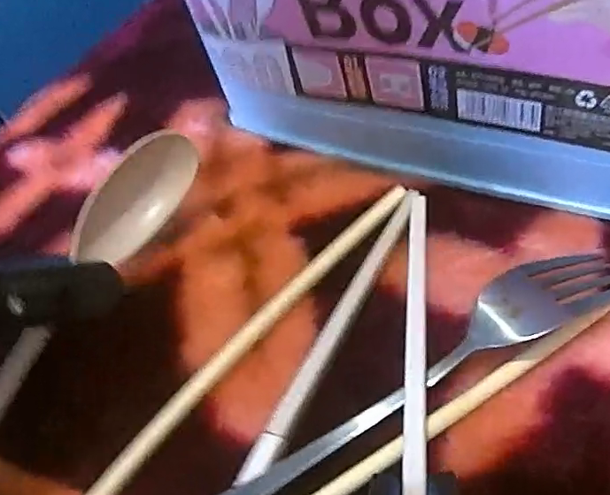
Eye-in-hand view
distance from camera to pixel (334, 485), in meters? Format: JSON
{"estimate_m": 0.122}

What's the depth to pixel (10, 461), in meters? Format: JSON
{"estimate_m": 0.162}

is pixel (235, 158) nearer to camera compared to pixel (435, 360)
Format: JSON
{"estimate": false}

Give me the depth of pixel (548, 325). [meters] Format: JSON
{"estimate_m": 0.124}

